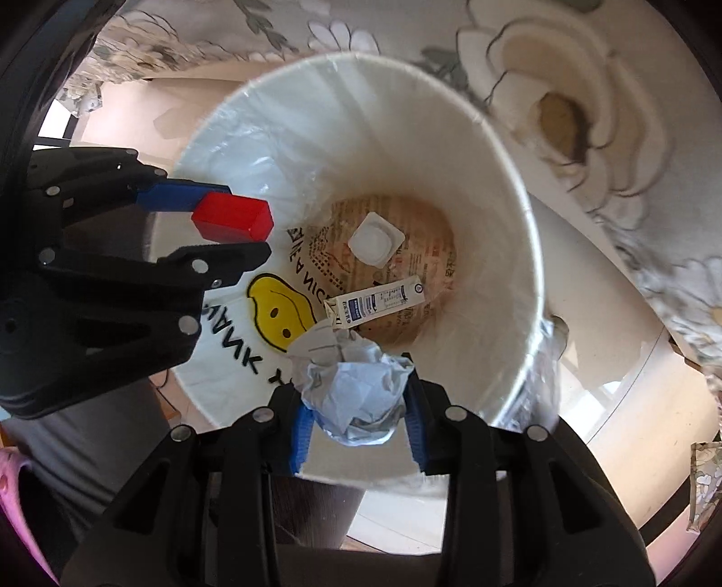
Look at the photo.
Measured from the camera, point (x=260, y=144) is 17.5 centimetres away.
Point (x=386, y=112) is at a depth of 14.4 centimetres.
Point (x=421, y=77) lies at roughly 9.5 centimetres from the camera.
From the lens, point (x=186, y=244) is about 18.2 centimetres away.
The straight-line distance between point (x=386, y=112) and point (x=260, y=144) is 9.5 centimetres.
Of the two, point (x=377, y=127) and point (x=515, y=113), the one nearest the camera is point (x=515, y=113).
